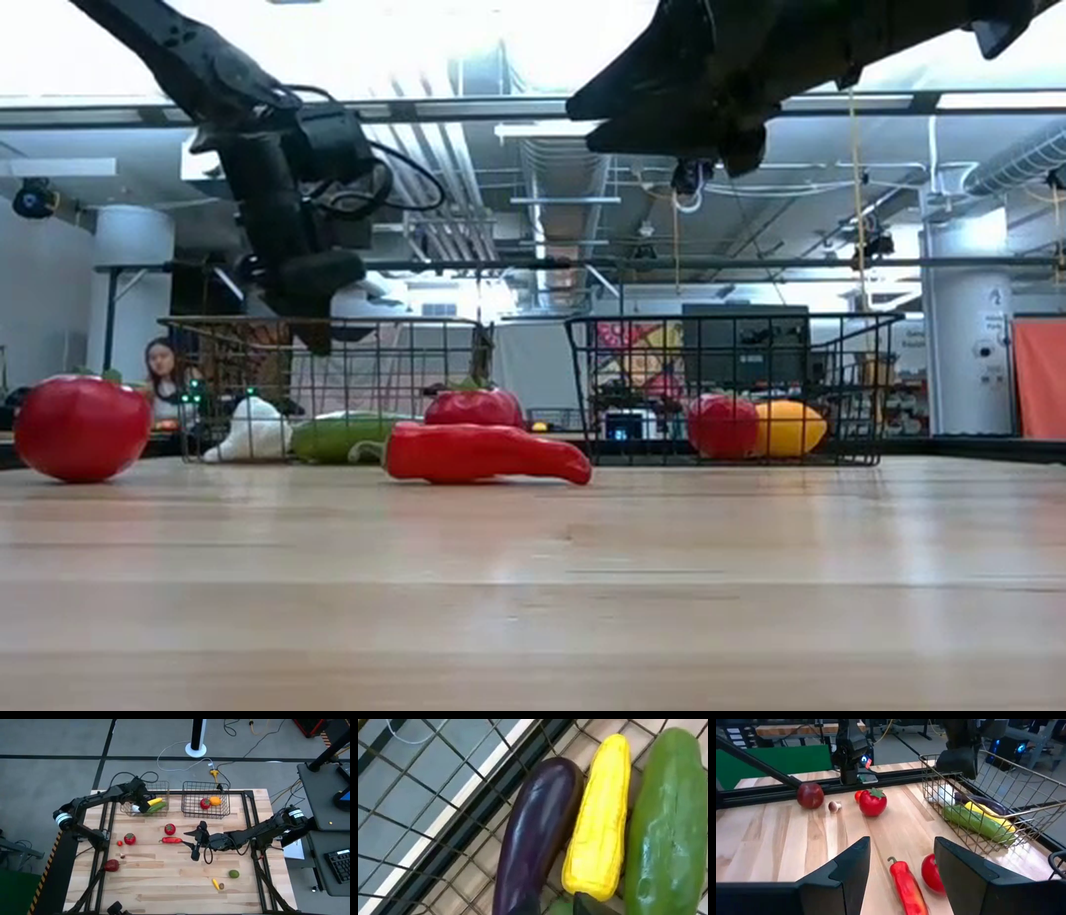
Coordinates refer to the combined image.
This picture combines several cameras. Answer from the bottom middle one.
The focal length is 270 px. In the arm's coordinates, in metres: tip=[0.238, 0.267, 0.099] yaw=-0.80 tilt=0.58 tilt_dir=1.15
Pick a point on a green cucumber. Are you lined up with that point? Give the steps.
Green cucumber: pixel (667, 828)
Going straight down, the gripper lands at: (578, 904)
Error right in the picture: about 0.058 m
Error up in the picture: about 0.044 m
Picture right, in the arm's axes = (cos(yaw), sin(yaw)) = (cos(-0.80), sin(-0.80)) = (0.697, -0.717)
Picture up, in the arm's axes = (-sin(yaw), cos(yaw)) = (0.717, 0.697)
Move = error right * picture right + error up * picture up = 0.058 * (0.697, -0.717) + 0.044 * (0.717, 0.697) = (0.072, -0.011) m
New position = tip + move = (0.238, 0.267) + (0.072, -0.011) = (0.310, 0.256) m
Distance to move = sqrt(0.072^2 + (-0.011)^2) = 0.073 m
Lined up (within 0.02 m)? 0.073 >= 0.02, so no
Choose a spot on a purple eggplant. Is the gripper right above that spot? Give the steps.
Purple eggplant: pixel (534, 836)
Going straight down, the gripper lands at: (578, 904)
Error right in the picture: about -0.025 m
Error up in the picture: about 0.045 m
Picture right, in the arm's axes = (cos(yaw), sin(yaw)) = (cos(-0.80), sin(-0.80)) = (0.697, -0.717)
Picture up, in the arm's axes = (-sin(yaw), cos(yaw)) = (0.717, 0.697)
Move = error right * picture right + error up * picture up = -0.025 * (0.697, -0.717) + 0.045 * (0.717, 0.697) = (0.015, 0.049) m
New position = tip + move = (0.238, 0.267) + (0.015, 0.049) = (0.253, 0.316) m
Distance to move = sqrt(0.015^2 + 0.049^2) = 0.051 m
Lined up (within 0.02 m)? 0.051 >= 0.02, so no
